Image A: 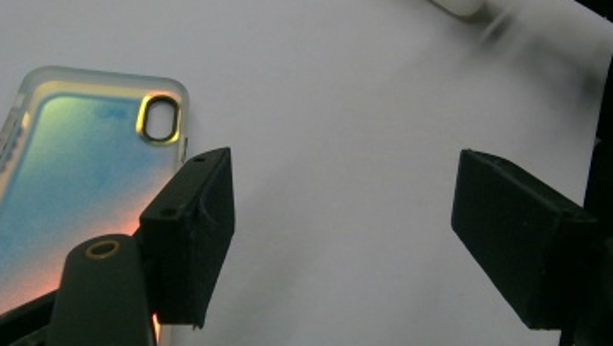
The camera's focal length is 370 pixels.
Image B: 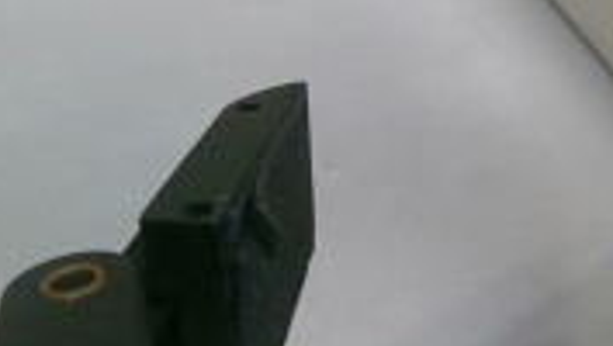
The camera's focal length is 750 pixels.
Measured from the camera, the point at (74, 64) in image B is 241 millimeters away.
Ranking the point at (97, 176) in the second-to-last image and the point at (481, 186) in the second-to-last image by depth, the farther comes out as the point at (97, 176) in the second-to-last image.
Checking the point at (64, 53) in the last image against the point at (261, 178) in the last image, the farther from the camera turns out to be the point at (64, 53) in the last image.
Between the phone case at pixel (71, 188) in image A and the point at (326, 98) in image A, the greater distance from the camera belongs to the point at (326, 98) in image A.
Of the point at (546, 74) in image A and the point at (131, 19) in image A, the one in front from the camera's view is the point at (131, 19) in image A.
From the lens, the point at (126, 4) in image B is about 261 millimeters away.
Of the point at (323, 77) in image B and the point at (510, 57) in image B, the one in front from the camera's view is the point at (323, 77) in image B.
